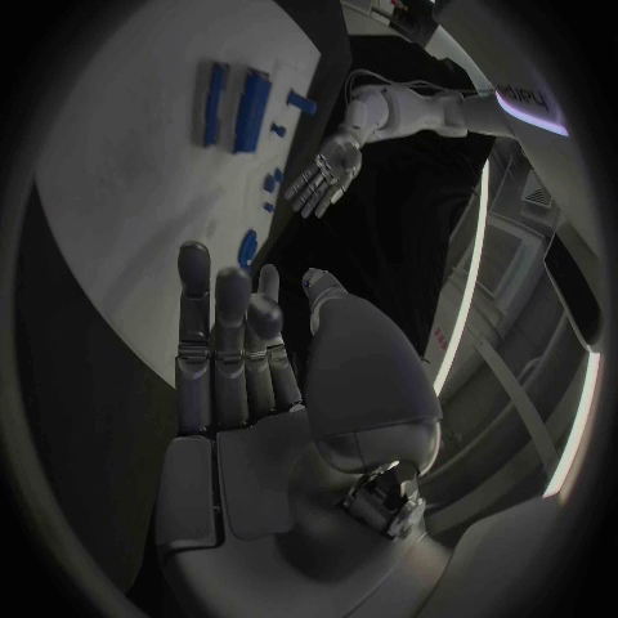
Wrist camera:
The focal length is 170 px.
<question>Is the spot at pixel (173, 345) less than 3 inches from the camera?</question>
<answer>No.</answer>
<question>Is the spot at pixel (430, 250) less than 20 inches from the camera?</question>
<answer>No.</answer>
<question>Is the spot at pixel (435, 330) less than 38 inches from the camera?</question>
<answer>No.</answer>
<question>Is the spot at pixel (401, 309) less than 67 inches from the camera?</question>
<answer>Yes.</answer>
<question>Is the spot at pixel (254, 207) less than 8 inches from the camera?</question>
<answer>No.</answer>
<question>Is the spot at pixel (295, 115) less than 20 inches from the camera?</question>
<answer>Yes.</answer>
